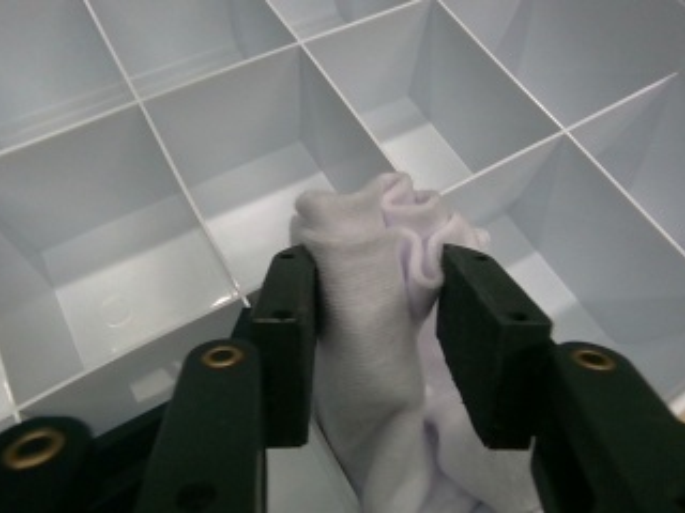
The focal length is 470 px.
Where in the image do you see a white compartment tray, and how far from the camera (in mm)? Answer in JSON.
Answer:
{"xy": [41, 214], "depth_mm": 229}

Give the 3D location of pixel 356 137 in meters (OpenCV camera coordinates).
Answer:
(0.007, -0.059, 0.233)

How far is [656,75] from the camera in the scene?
26.2cm

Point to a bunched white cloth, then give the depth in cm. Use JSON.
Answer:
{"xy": [362, 219], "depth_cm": 10.9}

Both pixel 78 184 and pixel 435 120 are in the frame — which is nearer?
pixel 78 184

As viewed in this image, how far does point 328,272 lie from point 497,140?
8.48 inches

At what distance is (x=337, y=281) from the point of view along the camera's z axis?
100 mm

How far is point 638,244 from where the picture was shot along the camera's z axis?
0.757ft

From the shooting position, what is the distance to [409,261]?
0.360 feet

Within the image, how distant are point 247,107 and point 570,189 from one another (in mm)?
180

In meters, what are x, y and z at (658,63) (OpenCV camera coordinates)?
(0.175, -0.108, 0.259)

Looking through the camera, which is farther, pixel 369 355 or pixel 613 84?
pixel 613 84

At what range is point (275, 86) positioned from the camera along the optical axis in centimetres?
25.3

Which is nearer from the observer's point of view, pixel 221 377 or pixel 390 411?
pixel 221 377

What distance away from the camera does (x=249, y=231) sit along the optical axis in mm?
268

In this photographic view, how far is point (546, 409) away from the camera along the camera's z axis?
7.5 centimetres

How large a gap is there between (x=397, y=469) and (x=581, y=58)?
0.293 meters

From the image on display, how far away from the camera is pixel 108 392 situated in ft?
0.575

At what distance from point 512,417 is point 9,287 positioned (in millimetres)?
208
